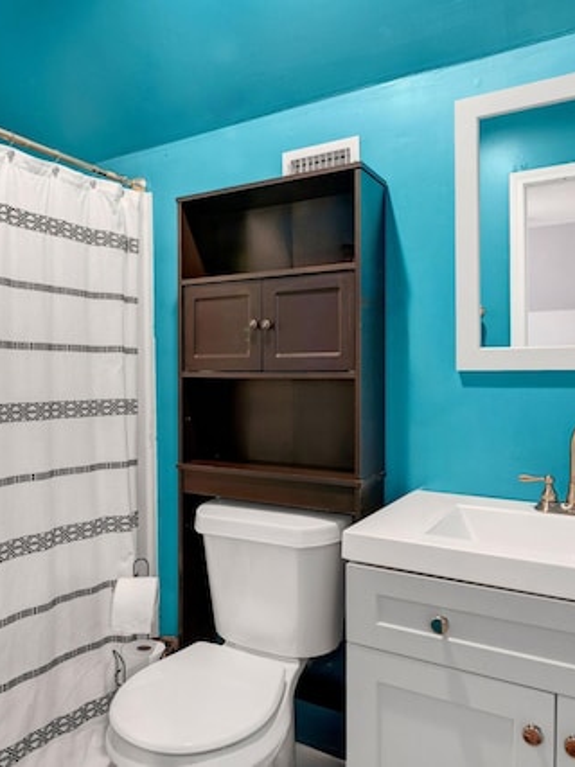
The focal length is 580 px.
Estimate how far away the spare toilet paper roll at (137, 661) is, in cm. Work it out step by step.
Opposite edges: (113, 680), (166, 644)
Actual size: about 21.5 cm
Size in pixels = sqrt((166 - 113)^2 + (680 - 644)^2) = 64 px
Depth = focal length * actual size / size in pixels = 580 * 21.5 / 64 = 194.8 cm
